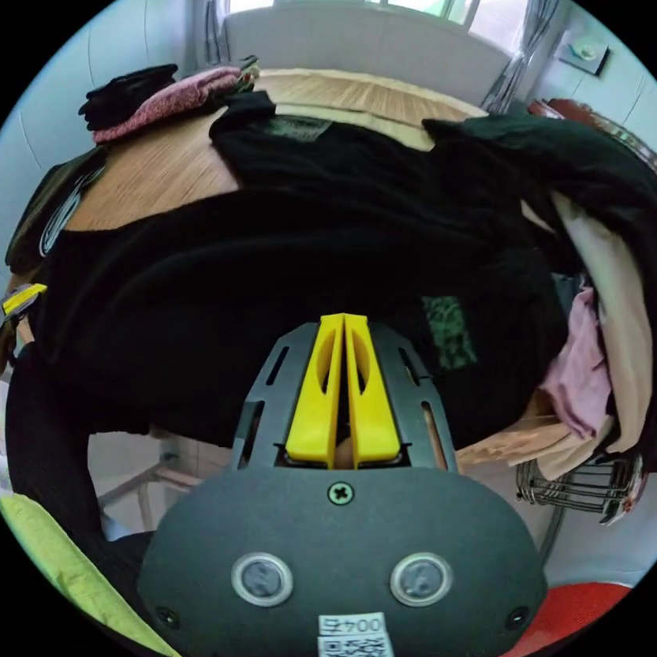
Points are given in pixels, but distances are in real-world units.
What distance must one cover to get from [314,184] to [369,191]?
0.08 m

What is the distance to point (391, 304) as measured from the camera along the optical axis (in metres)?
0.26

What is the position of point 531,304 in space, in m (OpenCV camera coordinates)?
(0.264, -0.032, 0.212)

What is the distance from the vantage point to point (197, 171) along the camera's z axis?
358mm

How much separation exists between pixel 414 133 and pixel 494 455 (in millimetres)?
830

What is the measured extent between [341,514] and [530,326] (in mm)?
306

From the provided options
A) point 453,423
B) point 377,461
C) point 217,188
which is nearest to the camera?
point 377,461

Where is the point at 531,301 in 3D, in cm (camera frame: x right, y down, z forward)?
(26.6, -3.6, 21.4)

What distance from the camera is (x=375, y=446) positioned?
0.198ft

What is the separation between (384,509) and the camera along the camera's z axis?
41mm

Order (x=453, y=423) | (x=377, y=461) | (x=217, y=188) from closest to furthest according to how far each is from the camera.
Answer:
(x=377, y=461) < (x=453, y=423) < (x=217, y=188)

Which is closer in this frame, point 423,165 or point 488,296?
point 488,296

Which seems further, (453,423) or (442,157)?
(442,157)

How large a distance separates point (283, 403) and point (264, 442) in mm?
15

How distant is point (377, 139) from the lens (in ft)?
1.25

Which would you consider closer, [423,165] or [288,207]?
[288,207]

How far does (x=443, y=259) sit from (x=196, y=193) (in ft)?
1.44

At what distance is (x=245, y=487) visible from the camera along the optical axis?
0.152 ft

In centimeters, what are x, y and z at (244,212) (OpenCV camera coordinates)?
(-11.4, -15.4, 26.5)

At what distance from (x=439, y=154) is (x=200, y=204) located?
0.49 meters

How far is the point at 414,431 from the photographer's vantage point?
0.206 feet

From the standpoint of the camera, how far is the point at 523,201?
354 millimetres

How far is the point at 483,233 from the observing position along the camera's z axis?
11.51 inches
